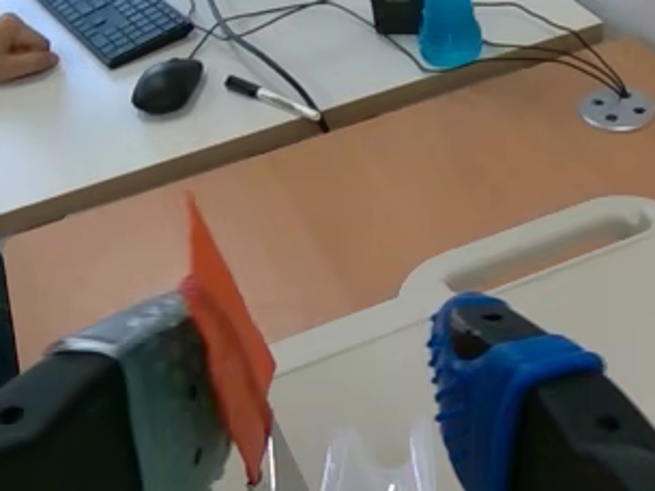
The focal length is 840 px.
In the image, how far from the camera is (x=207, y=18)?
106.4 centimetres

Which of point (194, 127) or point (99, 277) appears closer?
point (99, 277)

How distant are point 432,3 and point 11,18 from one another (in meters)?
0.486

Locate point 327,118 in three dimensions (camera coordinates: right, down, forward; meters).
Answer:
(0.002, -0.129, 0.877)

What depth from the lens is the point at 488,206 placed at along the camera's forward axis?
2.430 feet

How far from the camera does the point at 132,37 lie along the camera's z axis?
3.374 feet

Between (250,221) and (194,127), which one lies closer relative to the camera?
(250,221)

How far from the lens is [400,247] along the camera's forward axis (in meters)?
0.719

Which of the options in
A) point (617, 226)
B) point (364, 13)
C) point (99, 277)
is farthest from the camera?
point (364, 13)

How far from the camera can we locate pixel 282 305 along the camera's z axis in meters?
0.689

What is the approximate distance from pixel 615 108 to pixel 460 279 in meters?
0.516

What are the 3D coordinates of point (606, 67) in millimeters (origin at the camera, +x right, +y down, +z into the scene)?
(293, -188, 872)

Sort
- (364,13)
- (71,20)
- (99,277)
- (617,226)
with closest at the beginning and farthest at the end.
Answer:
(617,226)
(99,277)
(364,13)
(71,20)

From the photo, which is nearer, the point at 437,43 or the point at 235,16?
the point at 437,43

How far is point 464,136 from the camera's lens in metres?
0.821

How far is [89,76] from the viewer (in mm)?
1002

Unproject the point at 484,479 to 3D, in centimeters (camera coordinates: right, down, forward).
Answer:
(1.7, 2.6, 9.1)

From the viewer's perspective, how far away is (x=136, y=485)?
9.3 cm

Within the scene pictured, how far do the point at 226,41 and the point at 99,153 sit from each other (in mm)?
225

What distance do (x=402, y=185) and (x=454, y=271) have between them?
1.322 feet

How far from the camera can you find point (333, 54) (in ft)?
3.129

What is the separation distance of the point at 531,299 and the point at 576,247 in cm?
4.8

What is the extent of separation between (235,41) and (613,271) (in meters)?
0.732
